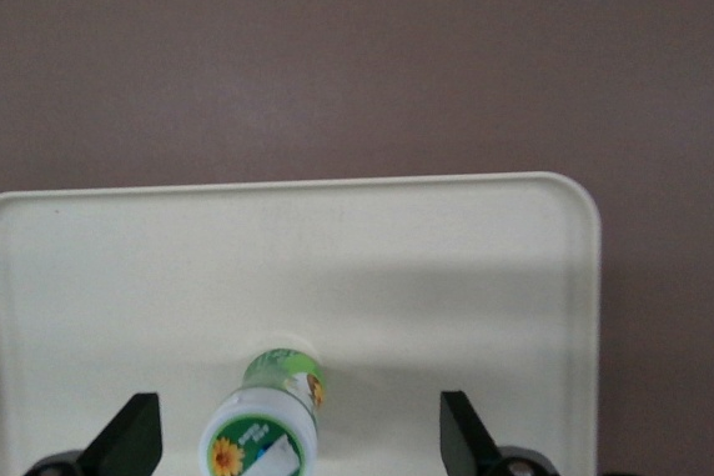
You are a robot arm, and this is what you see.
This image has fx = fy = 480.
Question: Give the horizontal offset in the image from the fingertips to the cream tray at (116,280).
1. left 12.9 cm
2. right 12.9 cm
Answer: 1

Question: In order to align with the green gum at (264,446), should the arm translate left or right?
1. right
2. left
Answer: 2

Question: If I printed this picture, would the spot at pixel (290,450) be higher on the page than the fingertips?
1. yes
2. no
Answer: 2

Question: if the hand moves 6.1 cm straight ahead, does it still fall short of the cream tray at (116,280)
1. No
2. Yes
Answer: 2

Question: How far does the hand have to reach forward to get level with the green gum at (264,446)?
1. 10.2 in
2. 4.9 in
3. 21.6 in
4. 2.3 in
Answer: 4

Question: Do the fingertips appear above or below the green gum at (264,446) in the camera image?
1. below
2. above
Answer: 2

